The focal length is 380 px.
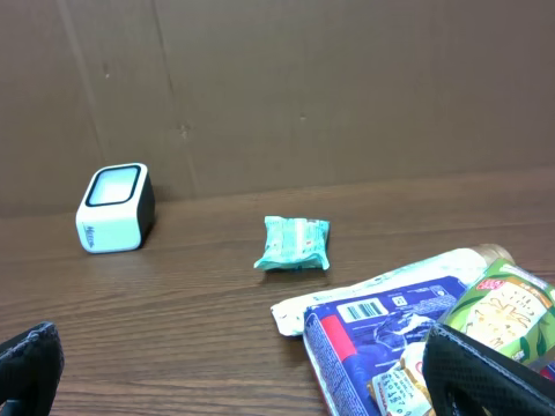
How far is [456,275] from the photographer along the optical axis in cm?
32.3

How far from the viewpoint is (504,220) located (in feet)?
1.580

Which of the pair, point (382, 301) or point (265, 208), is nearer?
point (382, 301)

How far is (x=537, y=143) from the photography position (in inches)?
23.50

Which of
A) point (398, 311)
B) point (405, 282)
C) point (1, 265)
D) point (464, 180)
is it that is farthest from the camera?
point (464, 180)

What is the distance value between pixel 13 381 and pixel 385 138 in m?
0.589

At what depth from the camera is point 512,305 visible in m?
0.216

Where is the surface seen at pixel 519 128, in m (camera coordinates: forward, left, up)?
(0.588, -0.356, 0.117)

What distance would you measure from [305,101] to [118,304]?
0.389 metres

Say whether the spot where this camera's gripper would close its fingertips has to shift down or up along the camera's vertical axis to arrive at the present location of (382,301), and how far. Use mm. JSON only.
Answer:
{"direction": "down", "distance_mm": 35}

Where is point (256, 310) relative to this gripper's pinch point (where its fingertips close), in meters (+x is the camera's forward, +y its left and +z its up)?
(0.282, 0.013, -0.068)

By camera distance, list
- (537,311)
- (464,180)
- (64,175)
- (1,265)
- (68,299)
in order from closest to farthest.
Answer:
(537,311) < (68,299) < (1,265) < (464,180) < (64,175)

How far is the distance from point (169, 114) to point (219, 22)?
0.523 ft

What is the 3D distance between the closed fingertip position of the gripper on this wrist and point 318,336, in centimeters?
18.5

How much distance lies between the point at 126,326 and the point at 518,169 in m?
0.599

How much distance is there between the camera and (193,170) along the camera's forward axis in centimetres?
63.2

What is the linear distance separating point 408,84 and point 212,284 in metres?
0.400

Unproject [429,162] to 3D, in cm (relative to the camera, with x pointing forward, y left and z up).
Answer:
(61.4, -23.7, 7.2)

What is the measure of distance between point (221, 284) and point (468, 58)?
1.506 feet

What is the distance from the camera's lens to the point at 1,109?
0.591 m

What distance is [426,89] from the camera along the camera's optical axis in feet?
1.855

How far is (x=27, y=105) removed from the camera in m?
0.588

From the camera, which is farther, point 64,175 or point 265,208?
point 64,175

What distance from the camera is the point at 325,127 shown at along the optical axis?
59.4 centimetres

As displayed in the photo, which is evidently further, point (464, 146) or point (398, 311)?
point (464, 146)

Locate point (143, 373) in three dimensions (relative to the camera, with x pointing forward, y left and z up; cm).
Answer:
(31.5, 11.6, -14.4)

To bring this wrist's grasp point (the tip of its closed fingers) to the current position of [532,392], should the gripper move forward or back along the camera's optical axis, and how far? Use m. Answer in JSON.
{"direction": "back", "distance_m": 0.029}
